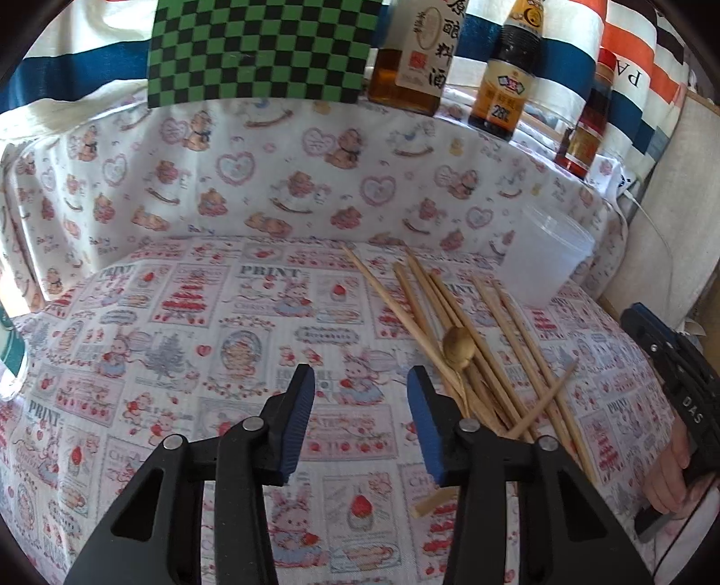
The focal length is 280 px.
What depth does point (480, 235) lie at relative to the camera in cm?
31.4

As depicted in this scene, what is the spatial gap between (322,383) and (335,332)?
4.3cm

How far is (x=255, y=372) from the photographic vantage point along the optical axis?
161mm

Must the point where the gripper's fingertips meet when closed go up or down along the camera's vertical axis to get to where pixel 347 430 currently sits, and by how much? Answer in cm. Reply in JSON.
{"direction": "down", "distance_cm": 4.0}

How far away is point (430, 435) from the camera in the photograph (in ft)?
0.26

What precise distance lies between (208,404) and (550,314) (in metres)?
0.35

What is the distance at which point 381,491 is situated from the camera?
0.12 meters

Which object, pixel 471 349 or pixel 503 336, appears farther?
pixel 503 336

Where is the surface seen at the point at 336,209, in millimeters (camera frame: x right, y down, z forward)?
(-21, -88, 255)

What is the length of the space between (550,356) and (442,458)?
0.749 ft

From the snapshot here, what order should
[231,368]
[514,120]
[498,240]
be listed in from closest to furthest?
1. [231,368]
2. [514,120]
3. [498,240]

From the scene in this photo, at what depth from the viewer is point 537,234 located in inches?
9.10

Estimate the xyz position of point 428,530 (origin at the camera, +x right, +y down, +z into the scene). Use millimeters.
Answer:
(37, 123, 106)

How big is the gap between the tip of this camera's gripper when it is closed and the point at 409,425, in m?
0.06

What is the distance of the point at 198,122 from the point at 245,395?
0.22 metres

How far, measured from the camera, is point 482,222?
0.982ft

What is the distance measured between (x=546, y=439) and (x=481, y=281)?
0.812 ft

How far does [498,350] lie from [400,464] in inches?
5.36

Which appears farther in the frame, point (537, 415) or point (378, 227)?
point (378, 227)

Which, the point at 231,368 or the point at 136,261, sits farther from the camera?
the point at 136,261

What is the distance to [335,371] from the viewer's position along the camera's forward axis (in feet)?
0.57

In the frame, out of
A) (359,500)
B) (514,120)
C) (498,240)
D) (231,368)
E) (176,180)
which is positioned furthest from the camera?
(498,240)

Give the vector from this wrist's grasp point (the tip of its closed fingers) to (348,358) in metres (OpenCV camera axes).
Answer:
(-0.007, 0.005, 0.053)

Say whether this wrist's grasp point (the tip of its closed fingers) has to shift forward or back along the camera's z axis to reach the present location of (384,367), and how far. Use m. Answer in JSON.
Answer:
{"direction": "forward", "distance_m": 0.053}

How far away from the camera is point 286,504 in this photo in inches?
4.24

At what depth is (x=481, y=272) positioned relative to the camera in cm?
30.5

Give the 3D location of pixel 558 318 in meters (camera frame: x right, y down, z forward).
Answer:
(0.245, 0.022, 0.274)
